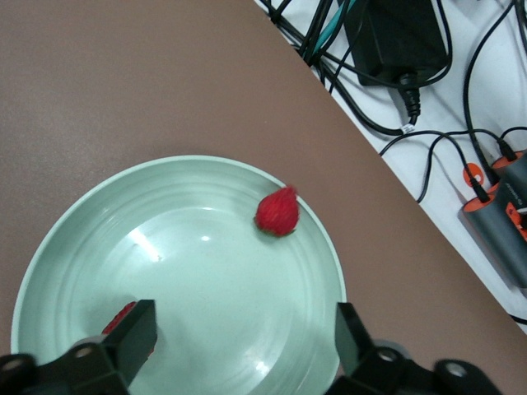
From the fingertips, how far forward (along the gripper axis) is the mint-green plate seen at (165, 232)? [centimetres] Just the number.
5.7
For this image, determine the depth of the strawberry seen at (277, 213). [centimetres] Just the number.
22.0
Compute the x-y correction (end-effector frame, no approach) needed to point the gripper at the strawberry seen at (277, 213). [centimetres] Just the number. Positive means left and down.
-1.8, -4.9
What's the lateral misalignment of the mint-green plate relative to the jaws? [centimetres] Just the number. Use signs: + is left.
5.8
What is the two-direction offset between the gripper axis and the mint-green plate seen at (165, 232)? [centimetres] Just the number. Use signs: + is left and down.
5.8, -3.6
